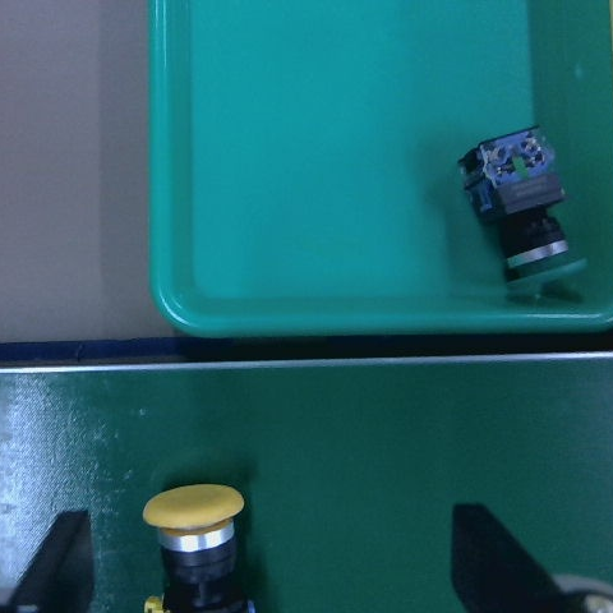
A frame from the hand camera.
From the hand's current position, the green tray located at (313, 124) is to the right.
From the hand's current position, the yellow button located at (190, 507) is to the left.
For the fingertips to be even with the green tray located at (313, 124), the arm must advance 18 cm.
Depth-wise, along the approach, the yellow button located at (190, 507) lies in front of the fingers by 7 cm.
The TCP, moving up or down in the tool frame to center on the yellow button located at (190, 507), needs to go 3 cm down.
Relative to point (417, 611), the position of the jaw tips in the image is higher.
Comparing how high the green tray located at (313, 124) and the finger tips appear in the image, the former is higher.
